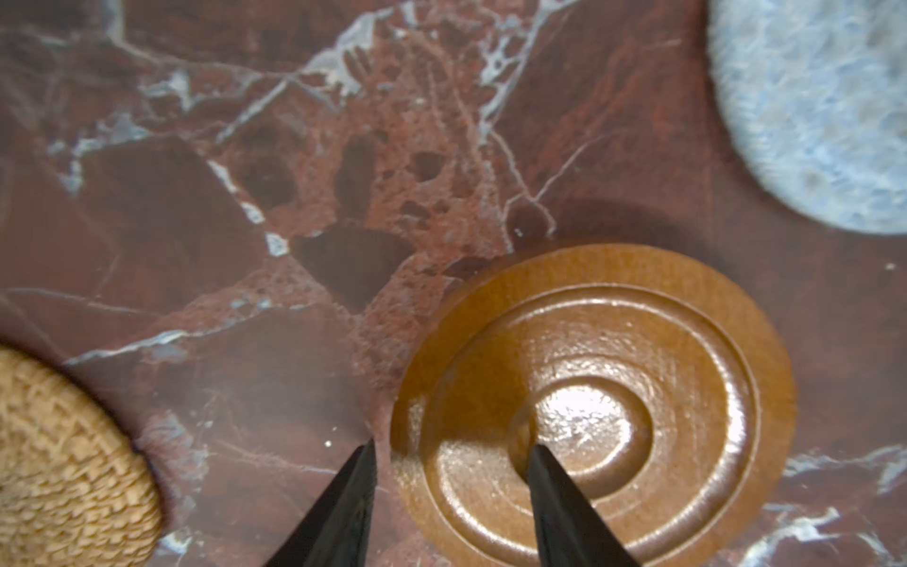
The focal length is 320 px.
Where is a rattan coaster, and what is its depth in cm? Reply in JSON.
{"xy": [80, 511], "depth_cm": 10.9}
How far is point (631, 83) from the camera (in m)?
0.073
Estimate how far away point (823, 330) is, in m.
0.088
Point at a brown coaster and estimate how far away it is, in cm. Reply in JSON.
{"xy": [603, 351], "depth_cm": 8.4}
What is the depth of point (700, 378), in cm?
8.4
